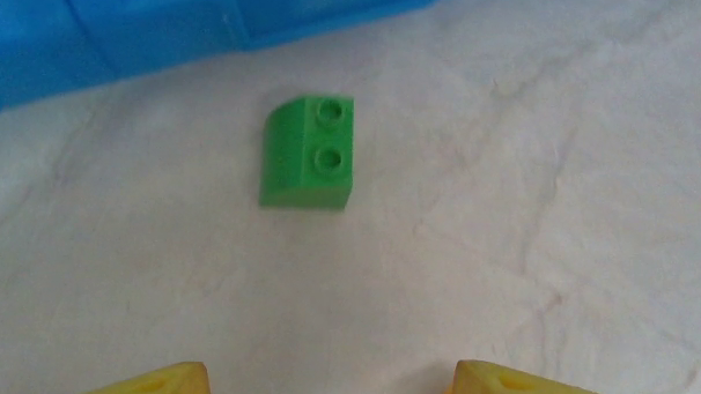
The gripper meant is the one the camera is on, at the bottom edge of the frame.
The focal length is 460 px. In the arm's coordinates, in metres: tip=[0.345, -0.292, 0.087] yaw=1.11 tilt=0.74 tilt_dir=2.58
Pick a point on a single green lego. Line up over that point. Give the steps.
Single green lego: at (308, 154)
Spot straight below the gripper: (313, 370)
Offset right in the picture: about -0.002 m
Offset up in the picture: about 0.066 m
Picture right, in the arm's axes = (cos(yaw), sin(yaw)) = (cos(1.11), sin(1.11)) = (0.445, 0.896)
Picture up, in the arm's axes = (-sin(yaw), cos(yaw)) = (-0.896, 0.445)
Move = offset right * picture right + offset up * picture up = -0.002 * (0.445, 0.896) + 0.066 * (-0.896, 0.445) = (-0.060, 0.028) m
Goal = tip + move = (0.345, -0.292) + (-0.060, 0.028) = (0.285, -0.264) m
Distance to move = sqrt((-0.060)^2 + 0.028^2) = 0.066 m
Lined up to begin with (within 0.02 m)? 0.066 >= 0.02, so no
